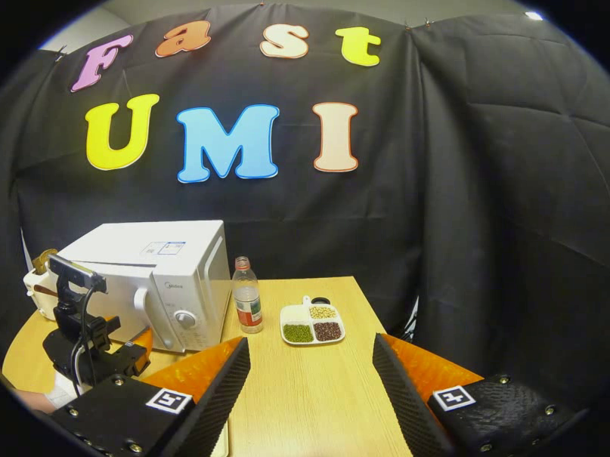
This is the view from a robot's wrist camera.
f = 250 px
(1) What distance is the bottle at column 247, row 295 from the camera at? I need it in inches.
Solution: 19.4in
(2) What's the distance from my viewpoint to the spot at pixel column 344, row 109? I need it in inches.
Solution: 31.0in
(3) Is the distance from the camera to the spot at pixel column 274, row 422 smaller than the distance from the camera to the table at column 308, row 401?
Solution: yes
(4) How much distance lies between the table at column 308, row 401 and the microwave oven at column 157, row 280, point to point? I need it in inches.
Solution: 14.4in
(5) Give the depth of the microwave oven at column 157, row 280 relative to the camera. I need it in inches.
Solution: 14.0in
